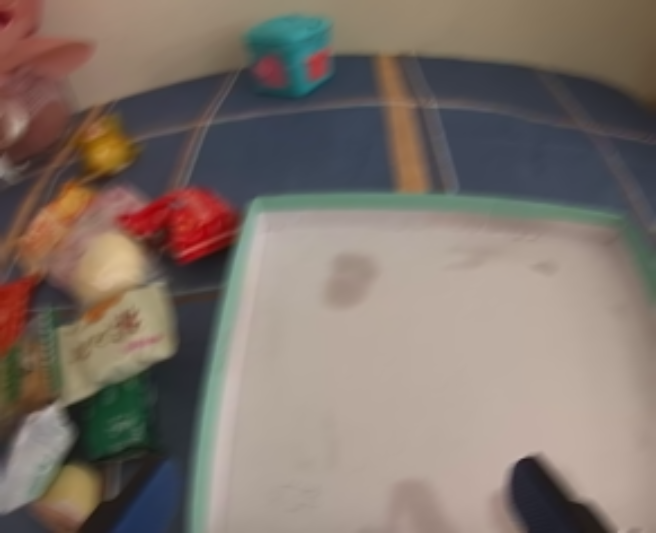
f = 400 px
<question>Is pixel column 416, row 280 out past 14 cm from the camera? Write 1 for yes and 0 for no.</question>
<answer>1</answer>
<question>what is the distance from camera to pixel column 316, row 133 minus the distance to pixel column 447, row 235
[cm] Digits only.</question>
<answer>9.5</answer>
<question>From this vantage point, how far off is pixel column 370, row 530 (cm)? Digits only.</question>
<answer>16.4</answer>
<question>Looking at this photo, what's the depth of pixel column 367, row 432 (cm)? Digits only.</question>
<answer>19.7</answer>
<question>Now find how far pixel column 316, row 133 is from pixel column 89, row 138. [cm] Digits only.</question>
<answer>23.8</answer>
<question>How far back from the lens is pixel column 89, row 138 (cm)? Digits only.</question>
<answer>35.1</answer>
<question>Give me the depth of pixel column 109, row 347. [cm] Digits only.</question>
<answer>19.8</answer>
